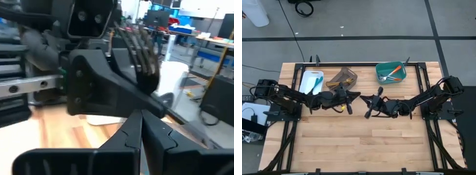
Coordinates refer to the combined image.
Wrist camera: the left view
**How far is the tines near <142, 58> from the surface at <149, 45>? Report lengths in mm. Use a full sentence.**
The tines near <142, 58> and the surface at <149, 45> sit about 10mm from each other.

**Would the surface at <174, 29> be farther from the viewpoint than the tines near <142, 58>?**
yes

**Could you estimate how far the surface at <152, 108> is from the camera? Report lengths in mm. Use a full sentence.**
The surface at <152, 108> appears at a camera distance of 114mm.

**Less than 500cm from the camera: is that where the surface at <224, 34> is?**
yes

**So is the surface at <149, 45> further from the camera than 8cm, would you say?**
yes

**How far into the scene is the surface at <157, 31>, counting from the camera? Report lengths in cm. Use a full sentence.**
Along the camera's viewing axis, the surface at <157, 31> is 403.5cm out.

